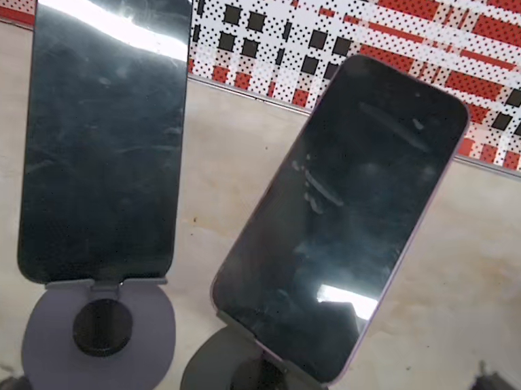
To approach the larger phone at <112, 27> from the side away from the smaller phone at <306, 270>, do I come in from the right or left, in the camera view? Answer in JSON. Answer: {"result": "left"}
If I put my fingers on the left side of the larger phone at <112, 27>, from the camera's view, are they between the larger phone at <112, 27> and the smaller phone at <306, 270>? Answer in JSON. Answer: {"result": "no"}
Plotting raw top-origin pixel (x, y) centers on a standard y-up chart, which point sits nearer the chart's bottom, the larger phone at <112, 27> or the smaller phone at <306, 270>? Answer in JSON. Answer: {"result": "the larger phone"}
